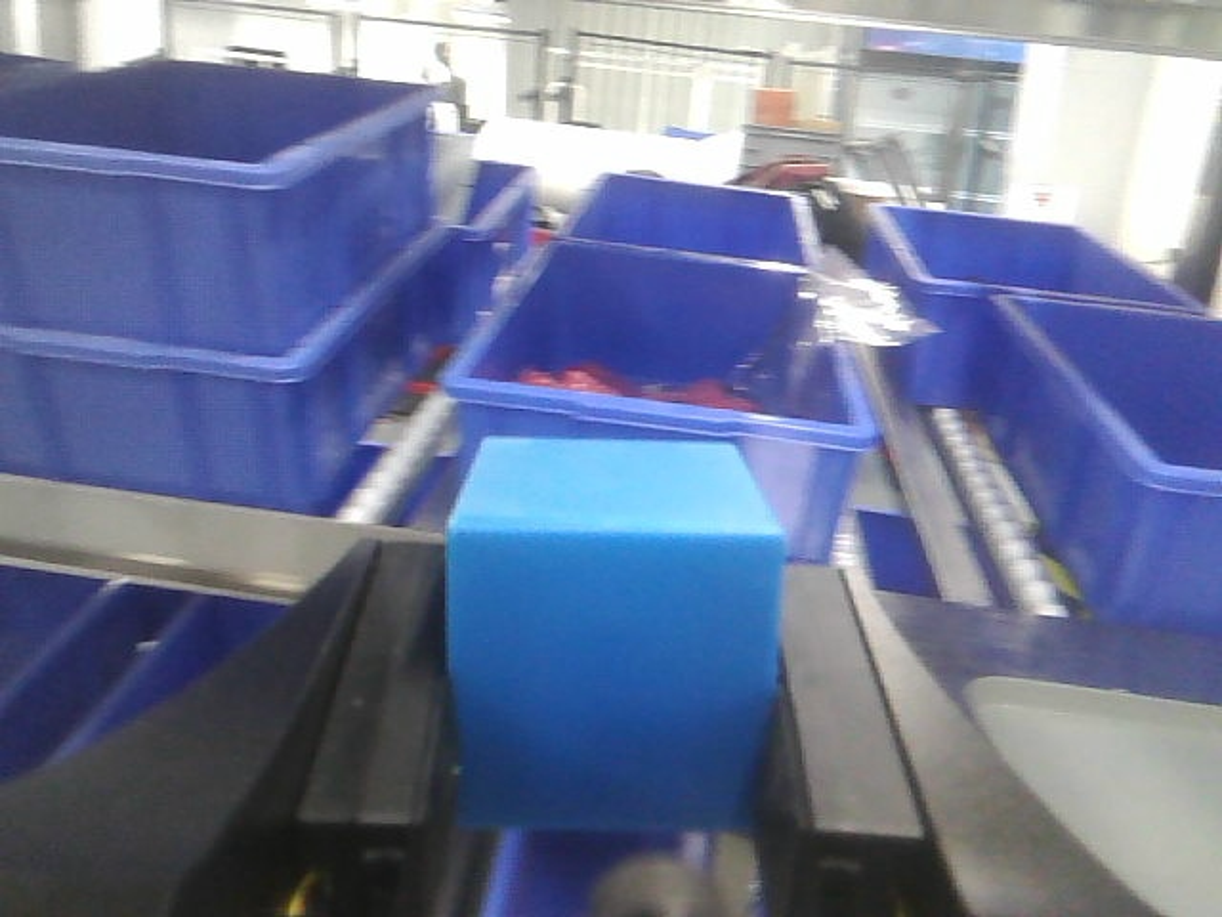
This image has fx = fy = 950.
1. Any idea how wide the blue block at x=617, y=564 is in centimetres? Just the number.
3.4
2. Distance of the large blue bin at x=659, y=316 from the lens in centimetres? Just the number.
123.5
